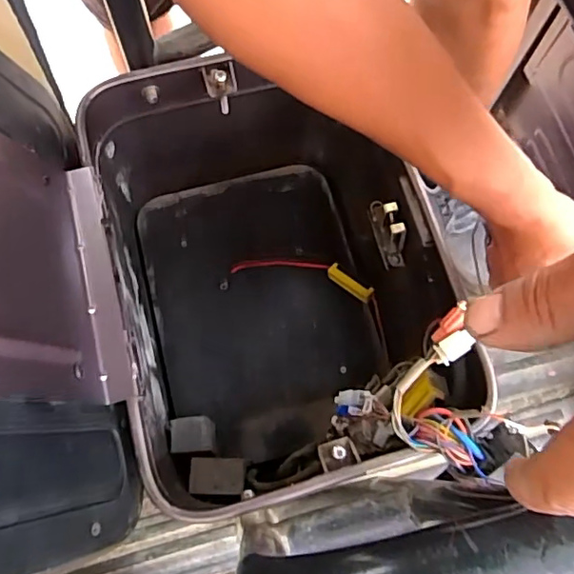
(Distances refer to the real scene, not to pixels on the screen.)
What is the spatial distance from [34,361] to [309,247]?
16.55 inches

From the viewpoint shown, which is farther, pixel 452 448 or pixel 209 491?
pixel 209 491

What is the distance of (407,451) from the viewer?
428mm

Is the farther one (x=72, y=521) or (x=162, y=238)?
(x=162, y=238)

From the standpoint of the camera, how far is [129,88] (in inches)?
21.18

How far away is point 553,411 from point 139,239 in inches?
22.88

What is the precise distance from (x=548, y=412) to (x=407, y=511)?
427mm

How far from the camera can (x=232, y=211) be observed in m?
0.739

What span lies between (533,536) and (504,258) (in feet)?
0.802

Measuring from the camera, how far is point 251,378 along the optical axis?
68.1 cm

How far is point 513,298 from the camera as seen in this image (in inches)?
6.88

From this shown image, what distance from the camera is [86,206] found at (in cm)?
47.6

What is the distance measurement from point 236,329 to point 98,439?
301 mm

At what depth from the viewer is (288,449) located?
64.7 centimetres

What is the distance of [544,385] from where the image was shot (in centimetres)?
75.0

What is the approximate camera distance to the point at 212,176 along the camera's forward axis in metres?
0.744

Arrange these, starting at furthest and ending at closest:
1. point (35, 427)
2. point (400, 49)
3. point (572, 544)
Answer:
point (35, 427) → point (400, 49) → point (572, 544)

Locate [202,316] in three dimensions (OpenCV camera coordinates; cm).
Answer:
(-10.7, 3.6, 70.4)

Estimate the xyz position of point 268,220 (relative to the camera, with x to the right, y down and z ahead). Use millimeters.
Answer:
(-24, -89, 739)

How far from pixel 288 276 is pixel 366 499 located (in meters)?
0.353

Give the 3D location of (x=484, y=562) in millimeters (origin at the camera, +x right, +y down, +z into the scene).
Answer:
(71, 99, 208)

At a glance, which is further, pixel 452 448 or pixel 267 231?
pixel 267 231

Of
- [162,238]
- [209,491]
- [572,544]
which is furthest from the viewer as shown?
[162,238]
